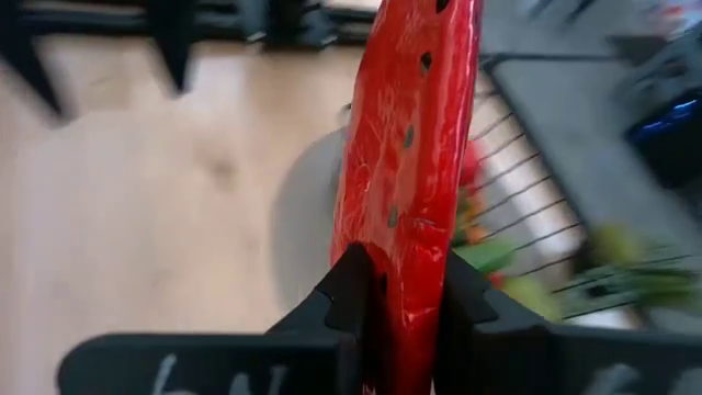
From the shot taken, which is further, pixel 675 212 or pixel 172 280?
pixel 675 212

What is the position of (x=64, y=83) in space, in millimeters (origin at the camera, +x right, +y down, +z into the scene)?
(-295, -117, 366)

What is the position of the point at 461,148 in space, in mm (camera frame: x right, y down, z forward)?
(22, -10, 71)

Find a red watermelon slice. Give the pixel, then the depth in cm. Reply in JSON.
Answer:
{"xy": [408, 143], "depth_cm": 7.8}

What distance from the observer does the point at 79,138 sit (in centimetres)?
34.5

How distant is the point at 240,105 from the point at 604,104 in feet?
9.190

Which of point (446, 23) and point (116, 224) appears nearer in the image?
point (446, 23)

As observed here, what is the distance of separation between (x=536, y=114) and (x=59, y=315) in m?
2.313

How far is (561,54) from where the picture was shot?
255.8 cm

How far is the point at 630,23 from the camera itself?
329.3 centimetres

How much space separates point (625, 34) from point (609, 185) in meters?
2.087

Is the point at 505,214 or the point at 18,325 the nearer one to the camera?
the point at 18,325

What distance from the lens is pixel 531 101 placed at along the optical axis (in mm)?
2126

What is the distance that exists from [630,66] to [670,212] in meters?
1.440

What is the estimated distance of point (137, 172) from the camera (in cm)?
35.0

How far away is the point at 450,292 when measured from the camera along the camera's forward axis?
7.4 centimetres

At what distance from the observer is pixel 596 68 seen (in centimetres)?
264.4

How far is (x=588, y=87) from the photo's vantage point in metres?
2.471
